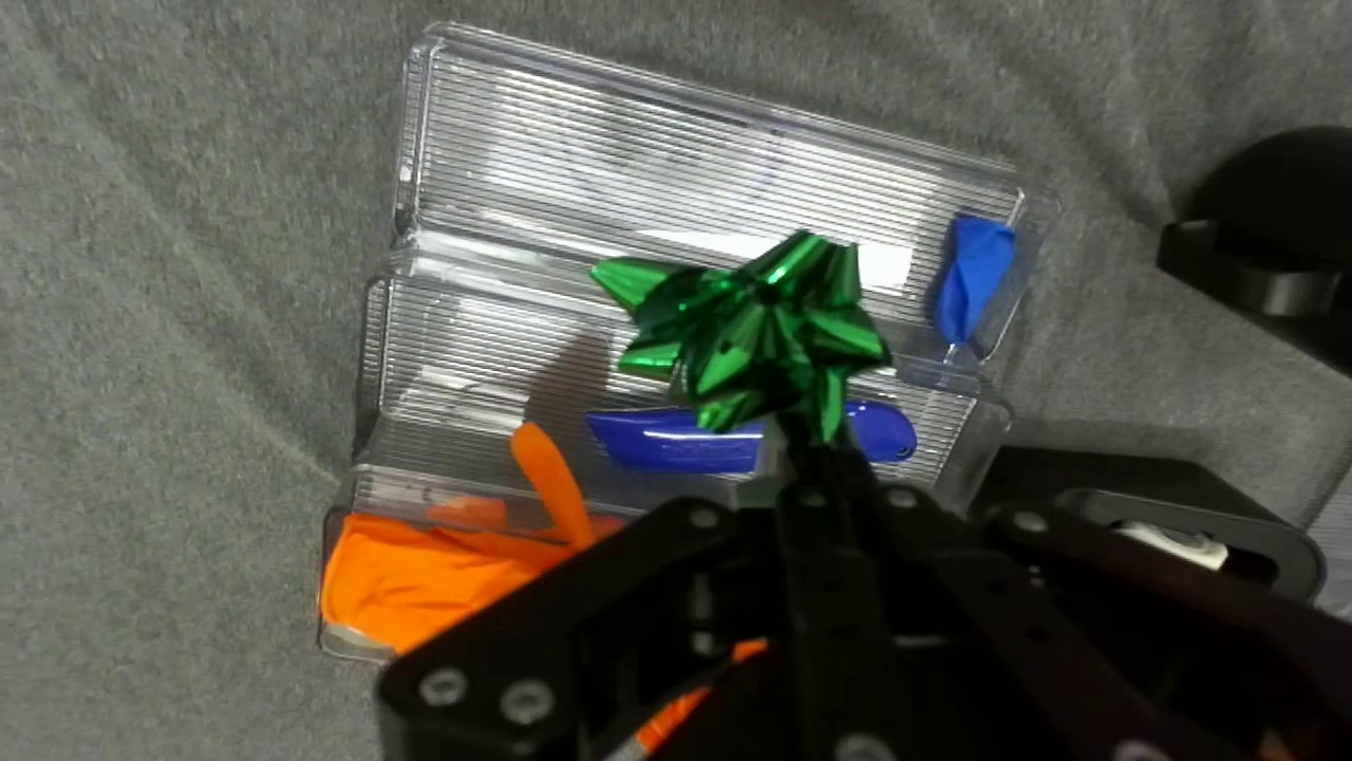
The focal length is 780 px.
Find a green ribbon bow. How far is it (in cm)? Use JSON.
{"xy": [767, 336], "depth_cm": 14.8}
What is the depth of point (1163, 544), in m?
0.341
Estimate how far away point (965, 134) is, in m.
0.323
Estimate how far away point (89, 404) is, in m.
0.365
